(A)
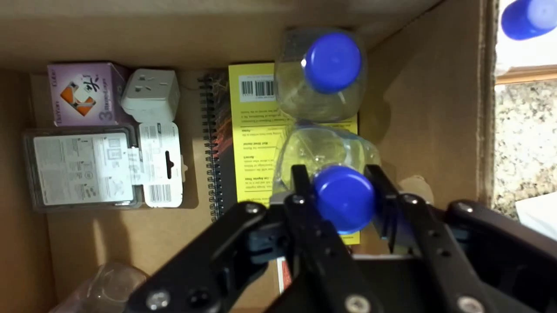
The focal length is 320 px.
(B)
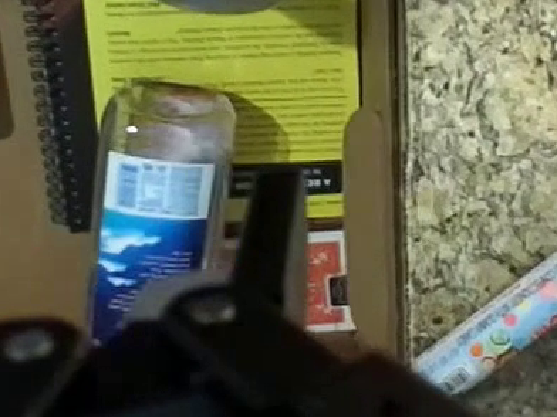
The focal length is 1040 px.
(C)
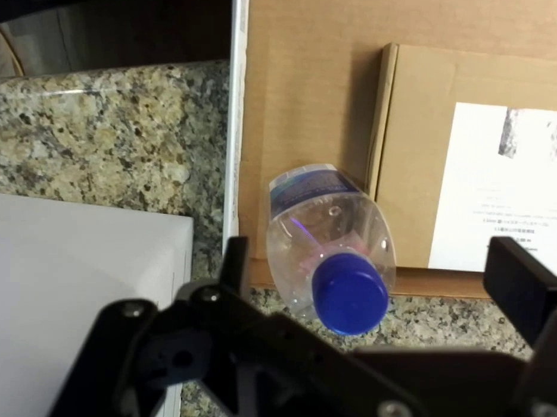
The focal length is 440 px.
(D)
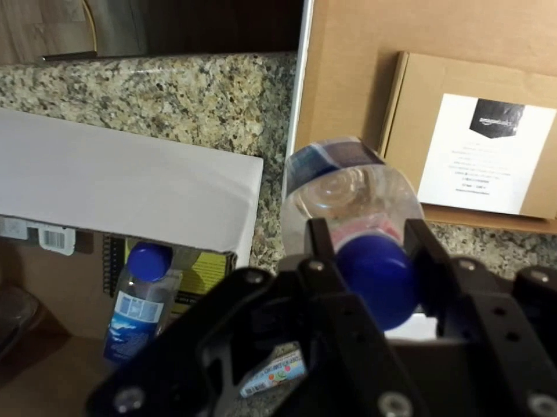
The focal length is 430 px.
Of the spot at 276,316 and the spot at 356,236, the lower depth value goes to the spot at 276,316.
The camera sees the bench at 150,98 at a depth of 0.491 meters.
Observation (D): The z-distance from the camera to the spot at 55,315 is 0.601 meters.
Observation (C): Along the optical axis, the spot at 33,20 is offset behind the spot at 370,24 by 0.797 meters.
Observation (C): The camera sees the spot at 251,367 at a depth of 0.093 meters.
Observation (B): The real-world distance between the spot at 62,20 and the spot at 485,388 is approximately 0.338 meters.
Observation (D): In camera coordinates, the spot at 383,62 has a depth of 0.466 meters.
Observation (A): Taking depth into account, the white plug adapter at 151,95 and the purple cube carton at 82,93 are 0.065 meters apart.
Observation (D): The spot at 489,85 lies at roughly 0.446 meters from the camera.
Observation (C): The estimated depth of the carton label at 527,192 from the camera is 0.324 meters.
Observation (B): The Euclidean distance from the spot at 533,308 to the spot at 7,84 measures 0.328 meters.
